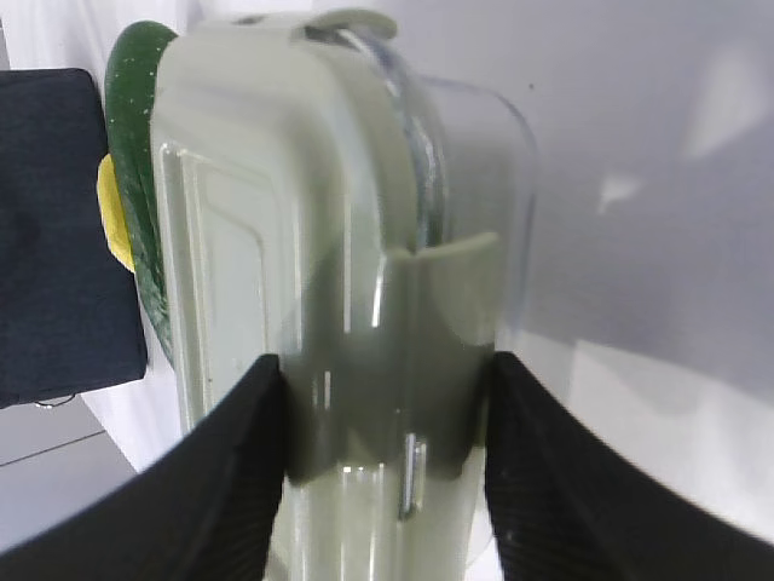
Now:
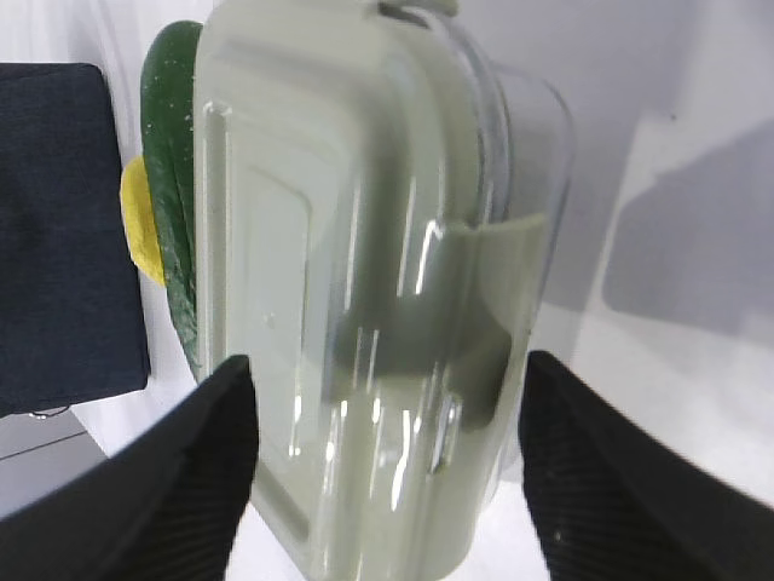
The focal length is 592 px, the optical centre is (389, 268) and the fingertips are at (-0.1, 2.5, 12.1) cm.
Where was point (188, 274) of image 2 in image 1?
[153, 259]
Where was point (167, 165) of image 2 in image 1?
[129, 157]
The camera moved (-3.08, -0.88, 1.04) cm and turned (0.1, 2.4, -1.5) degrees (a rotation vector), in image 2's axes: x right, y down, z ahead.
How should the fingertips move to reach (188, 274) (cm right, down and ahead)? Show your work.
Same point in image 1: (153, 259)
Lens distortion: small
Corrected for the turn = (153, 259) rotated by (-0.1, -2.4, 1.5) degrees = (124, 253)
Shift in x = 124 - 188 = -64 px
Pixels from centre = 124 - 389 = -265 px
Depth = (focal length × move right - pixels from centre × move ahead) / shift = (592 × (-3.08) - (-265) × 1.04) / (-64) = (-1823.36 - (-275.6)) / (-64) = -1547.76 / (-64) = 24.2 cm
Right of the camera = (x - centre x) × depth / focal length = (188 - 389) × 24.2 / 592 = -8.2 cm
Down from the camera = (y - centre y) × depth / focal length = (274 - 268) × 24.2 / 592 = 0.2 cm
Offset = (right, down, depth) - fingertips = (-8.2, 0.2, 24.2) - (-0.1, 2.5, 12.1) = (-8.1, -2.3, 12.1) cm
Between the fingers? no
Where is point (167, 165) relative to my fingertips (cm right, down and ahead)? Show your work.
Same point in image 1: (129, 157)
Lens distortion: small
Corrected for the turn = (129, 157) rotated by (-0.1, -2.4, 1.5) degrees = (102, 149)
Shift in x = 102 - 167 = -65 px
Pixels from centre = 102 - 389 = -287 px
Depth = (focal length × move right - pixels from centre × move ahead) / shift = (592 × (-3.08) - (-287) × 1.04) / (-65) = (-1823.36 - (-298.48)) / (-65) = -1524.88 / (-65) = 23.5 cm
Right of the camera = (x - centre x) × depth / focal length = (167 - 389) × 23.5 / 592 = -8.8 cm
Down from the camera = (y - centre y) × depth / focal length = (165 - 268) × 23.5 / 592 = -4.1 cm
Offset = (right, down, depth) - fingertips = (-8.8, -4.1, 23.5) - (-0.1, 2.5, 12.1) = (-8.7, -6.6, 11.4) cm
Between the fingers? no
